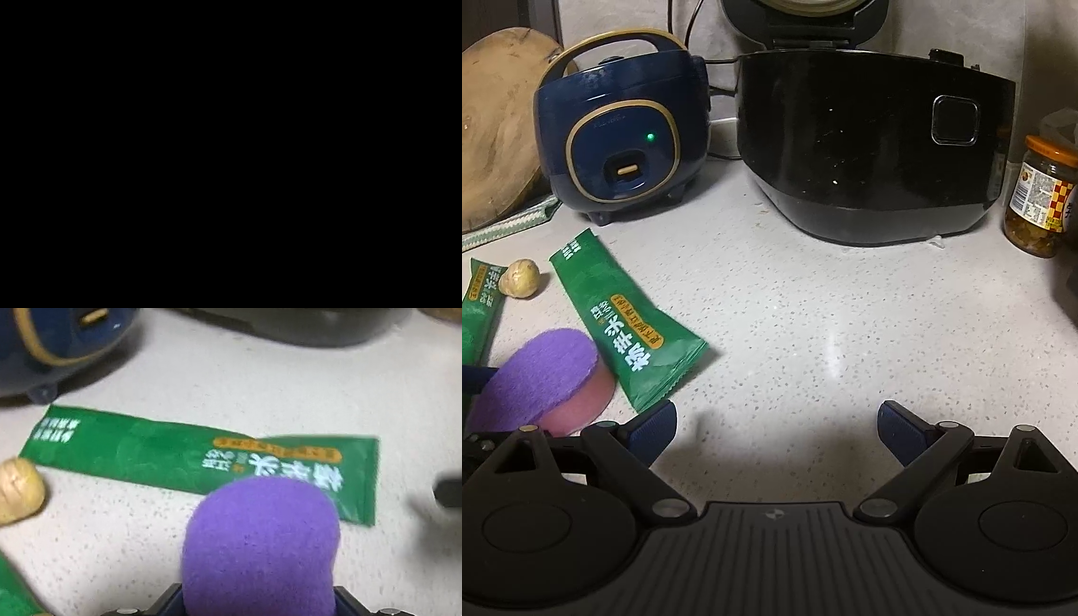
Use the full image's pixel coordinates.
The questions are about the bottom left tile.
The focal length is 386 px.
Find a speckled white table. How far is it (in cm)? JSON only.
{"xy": [357, 394], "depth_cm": 29.2}
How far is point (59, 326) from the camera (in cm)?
23.6
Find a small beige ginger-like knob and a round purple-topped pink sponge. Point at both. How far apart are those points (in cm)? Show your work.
Small beige ginger-like knob: pixel (9, 497), depth: about 19.1 cm
Round purple-topped pink sponge: pixel (260, 572), depth: about 14.3 cm
Difference across the image: about 14.8 cm
Depth difference = 19.1 - 14.3 = 4.8 cm
Total distance = sqrt(difference across the image^2 + depth difference^2) = sqrt(14.8^2 + 4.8^2) = 15.6 cm
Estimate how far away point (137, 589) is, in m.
0.181
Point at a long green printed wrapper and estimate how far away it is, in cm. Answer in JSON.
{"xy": [172, 460], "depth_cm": 21.9}
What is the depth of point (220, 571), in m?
0.145
